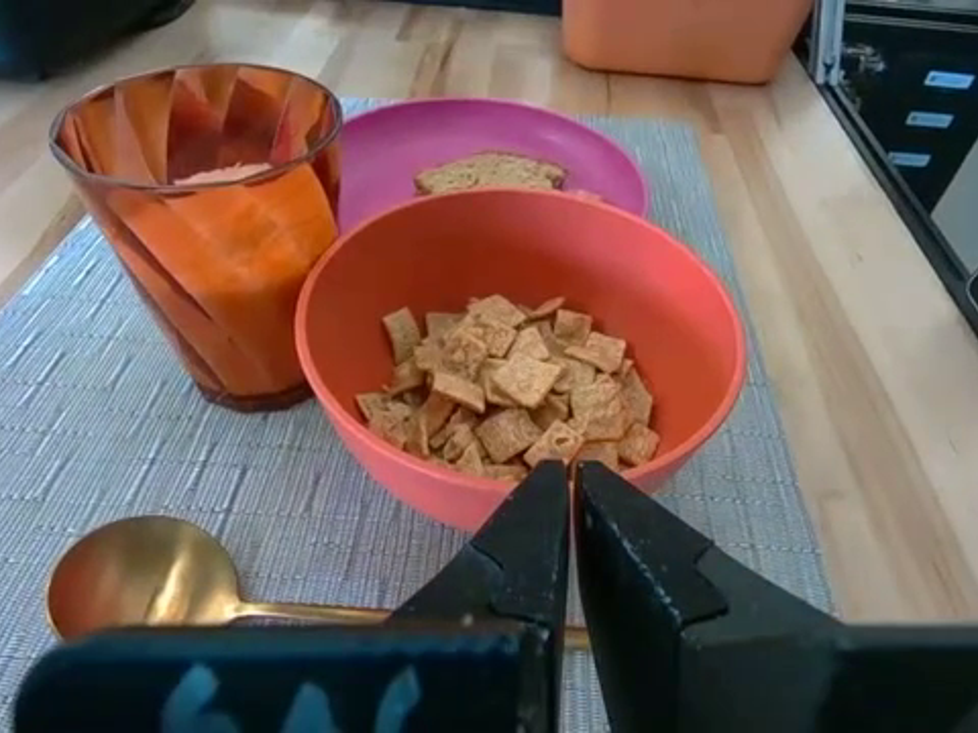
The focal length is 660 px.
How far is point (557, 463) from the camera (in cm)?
10.5
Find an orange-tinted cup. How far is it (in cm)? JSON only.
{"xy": [216, 243], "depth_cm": 20.8}
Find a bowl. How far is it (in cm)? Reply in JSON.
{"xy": [530, 245], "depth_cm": 27.9}
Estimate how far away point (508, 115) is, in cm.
44.3
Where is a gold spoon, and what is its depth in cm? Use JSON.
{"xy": [145, 573], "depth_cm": 21.0}
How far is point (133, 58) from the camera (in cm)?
50.8
